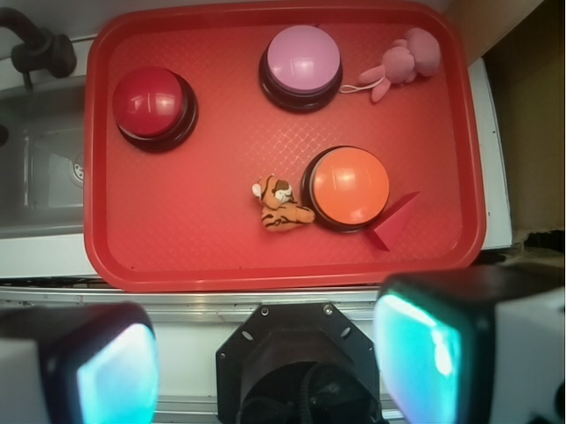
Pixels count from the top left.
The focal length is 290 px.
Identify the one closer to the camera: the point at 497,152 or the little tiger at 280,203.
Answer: little tiger at 280,203
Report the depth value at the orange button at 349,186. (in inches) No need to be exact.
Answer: 11
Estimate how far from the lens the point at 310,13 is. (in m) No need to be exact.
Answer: 0.31
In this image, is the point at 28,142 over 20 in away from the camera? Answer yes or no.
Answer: no
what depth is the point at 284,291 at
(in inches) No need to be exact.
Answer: 11
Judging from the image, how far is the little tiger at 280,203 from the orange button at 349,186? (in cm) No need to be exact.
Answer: 7
